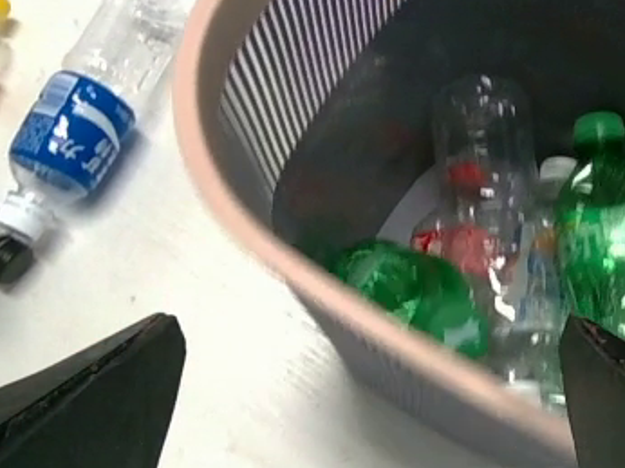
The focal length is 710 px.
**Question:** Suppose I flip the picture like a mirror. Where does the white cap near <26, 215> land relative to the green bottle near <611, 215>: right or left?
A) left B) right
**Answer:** B) right

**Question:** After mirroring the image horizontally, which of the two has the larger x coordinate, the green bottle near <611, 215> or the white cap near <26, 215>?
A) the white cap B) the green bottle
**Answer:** A) the white cap

